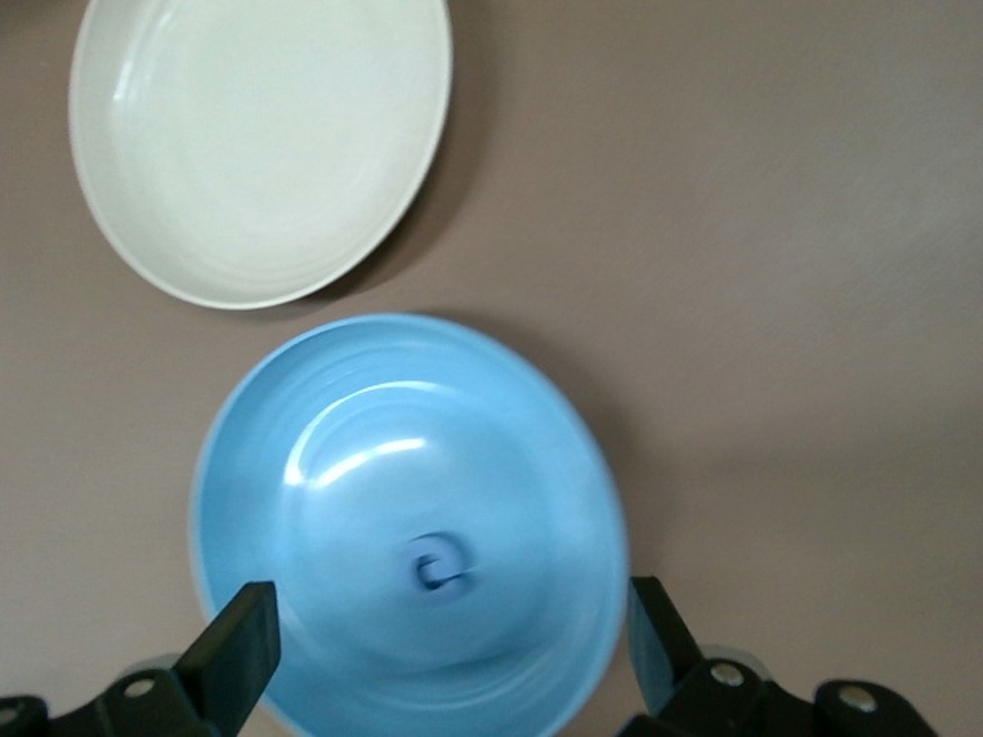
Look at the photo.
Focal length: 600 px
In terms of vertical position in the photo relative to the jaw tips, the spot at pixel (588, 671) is further down.
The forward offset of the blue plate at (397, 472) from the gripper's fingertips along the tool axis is 112 millimeters.
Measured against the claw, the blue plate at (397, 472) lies left.
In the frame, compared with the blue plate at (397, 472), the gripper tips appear lower.
